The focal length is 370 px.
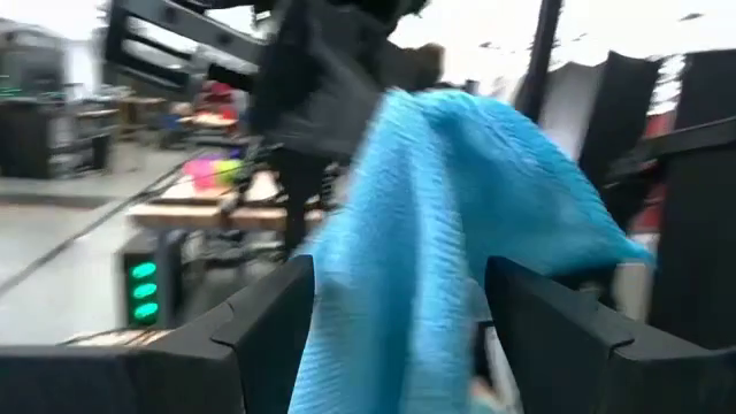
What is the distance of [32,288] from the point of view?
2450 millimetres

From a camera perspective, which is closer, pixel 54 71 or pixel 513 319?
pixel 513 319

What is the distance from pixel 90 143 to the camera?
4804 millimetres

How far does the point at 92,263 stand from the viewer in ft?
9.293

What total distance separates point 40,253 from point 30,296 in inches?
27.58

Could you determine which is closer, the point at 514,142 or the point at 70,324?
the point at 514,142

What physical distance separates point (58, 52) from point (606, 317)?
6085 mm

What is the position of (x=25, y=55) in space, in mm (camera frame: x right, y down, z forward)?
(-3986, -1786, 4272)

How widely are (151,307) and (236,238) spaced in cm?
81.8

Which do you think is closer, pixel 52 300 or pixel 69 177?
pixel 52 300

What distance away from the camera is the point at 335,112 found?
0.149 meters

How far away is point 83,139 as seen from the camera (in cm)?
475.5

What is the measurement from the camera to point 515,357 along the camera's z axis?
0.089 meters

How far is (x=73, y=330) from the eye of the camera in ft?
6.887

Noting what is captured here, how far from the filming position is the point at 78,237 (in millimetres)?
3222

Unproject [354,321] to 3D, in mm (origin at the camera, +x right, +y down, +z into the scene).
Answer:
(-4, 31, 105)

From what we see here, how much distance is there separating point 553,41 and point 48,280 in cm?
331.2

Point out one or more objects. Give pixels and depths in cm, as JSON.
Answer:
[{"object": "hanging towel", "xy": [447, 230], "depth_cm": 10.0}]
